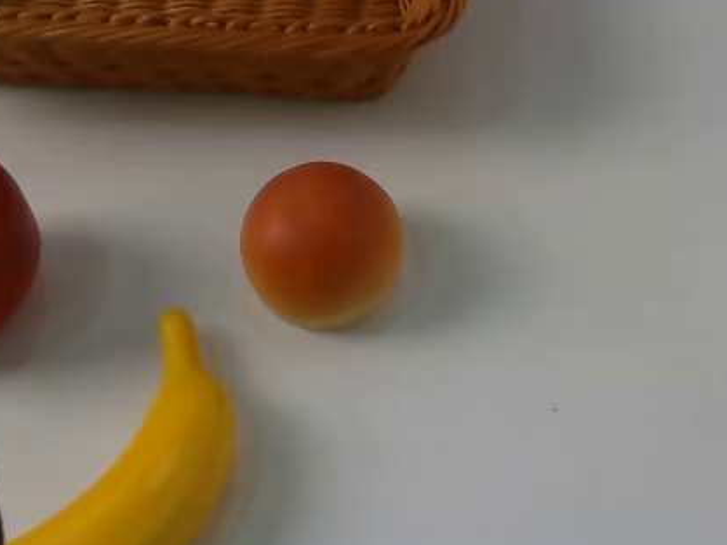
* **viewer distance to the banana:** 14 inches
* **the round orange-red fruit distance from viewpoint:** 16 inches
